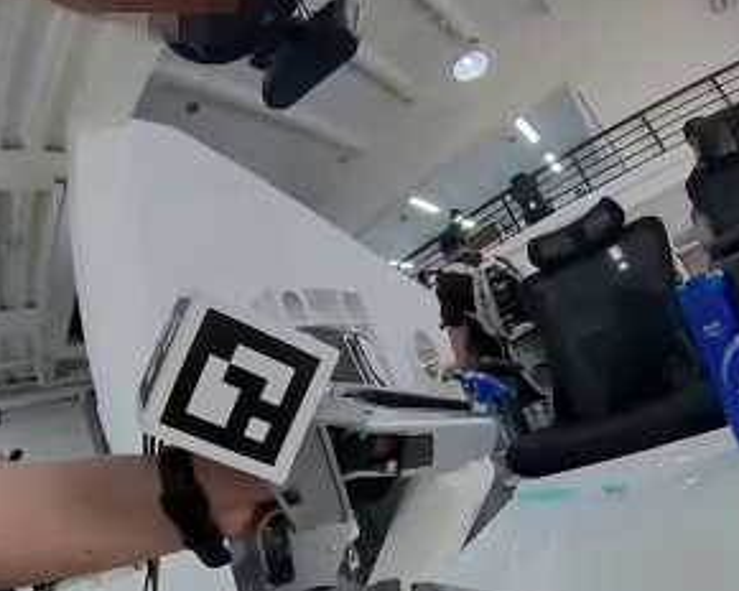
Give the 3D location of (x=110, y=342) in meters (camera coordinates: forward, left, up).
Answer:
(1.249, 0.925, -0.130)

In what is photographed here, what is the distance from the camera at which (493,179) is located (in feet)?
19.66

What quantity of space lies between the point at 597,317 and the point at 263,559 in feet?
3.91

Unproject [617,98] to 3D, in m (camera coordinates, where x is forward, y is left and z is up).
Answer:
(4.712, -3.389, 2.990)

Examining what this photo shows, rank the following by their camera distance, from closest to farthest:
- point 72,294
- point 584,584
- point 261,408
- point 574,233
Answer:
point 261,408 → point 584,584 → point 574,233 → point 72,294

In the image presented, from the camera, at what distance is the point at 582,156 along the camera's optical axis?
17.073 feet

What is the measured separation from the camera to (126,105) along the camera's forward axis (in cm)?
164.0

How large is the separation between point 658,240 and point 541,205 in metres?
4.80

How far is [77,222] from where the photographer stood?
1.38 meters

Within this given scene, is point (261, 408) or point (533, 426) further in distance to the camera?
point (533, 426)

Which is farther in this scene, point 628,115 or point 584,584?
point 628,115

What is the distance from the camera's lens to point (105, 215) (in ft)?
4.75

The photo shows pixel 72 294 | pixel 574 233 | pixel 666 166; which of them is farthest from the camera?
pixel 666 166

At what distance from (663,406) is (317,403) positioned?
62.4 centimetres

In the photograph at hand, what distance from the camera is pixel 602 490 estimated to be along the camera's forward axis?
0.35 m

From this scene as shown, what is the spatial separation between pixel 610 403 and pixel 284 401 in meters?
1.11

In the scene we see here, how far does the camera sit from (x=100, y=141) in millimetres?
1593

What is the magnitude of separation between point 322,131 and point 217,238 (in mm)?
3577

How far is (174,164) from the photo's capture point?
2888 mm

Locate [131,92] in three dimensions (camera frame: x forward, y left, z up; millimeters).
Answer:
(1607, 1085, 964)

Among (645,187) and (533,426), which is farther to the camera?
(645,187)

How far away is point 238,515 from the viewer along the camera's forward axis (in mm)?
181

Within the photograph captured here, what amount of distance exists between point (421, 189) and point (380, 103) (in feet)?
4.91
